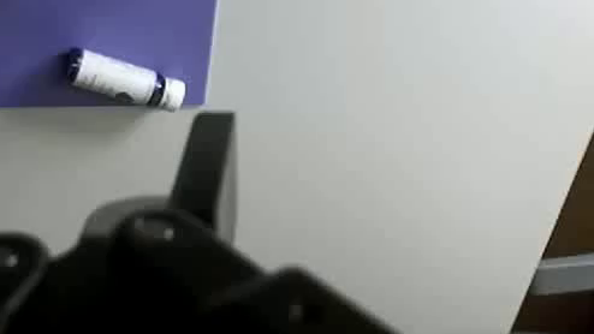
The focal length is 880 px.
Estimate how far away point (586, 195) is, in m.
2.107
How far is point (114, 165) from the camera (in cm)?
62.9
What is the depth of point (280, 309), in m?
0.092
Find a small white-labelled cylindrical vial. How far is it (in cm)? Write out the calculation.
Location: (129, 83)
Edges: (66, 64), (182, 99)
Size in pixels = √((182 - 66)² + (99 - 64)²) = 121 px
True size ≈ 7.8 cm
Distance from the camera = focal length · true size / size in pixels = 880 · 7.8 / 121 = 56.7 cm
